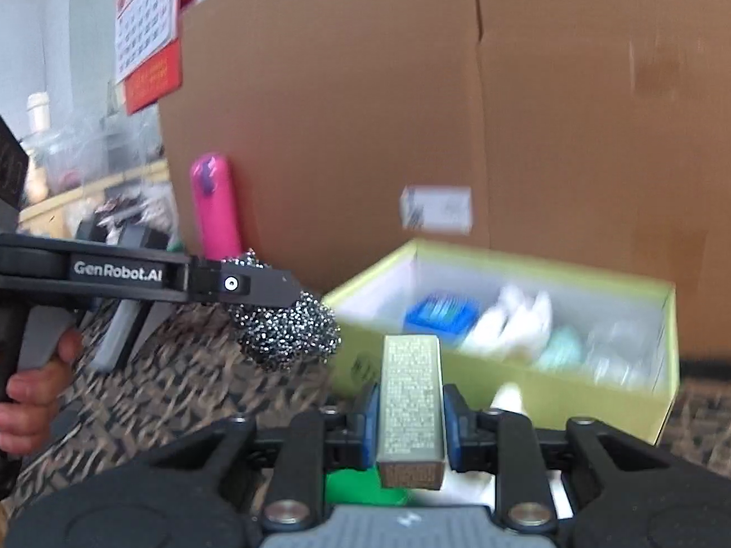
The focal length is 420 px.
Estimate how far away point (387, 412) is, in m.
0.118
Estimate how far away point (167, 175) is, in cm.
77.2
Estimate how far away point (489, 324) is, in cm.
36.4
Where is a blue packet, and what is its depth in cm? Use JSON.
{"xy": [441, 315], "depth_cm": 37.5}
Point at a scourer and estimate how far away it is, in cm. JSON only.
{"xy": [287, 329], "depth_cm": 18.4}
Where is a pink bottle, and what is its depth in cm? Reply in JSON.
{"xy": [215, 209], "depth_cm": 57.1}
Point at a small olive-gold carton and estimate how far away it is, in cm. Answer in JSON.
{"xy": [411, 410], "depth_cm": 11.8}
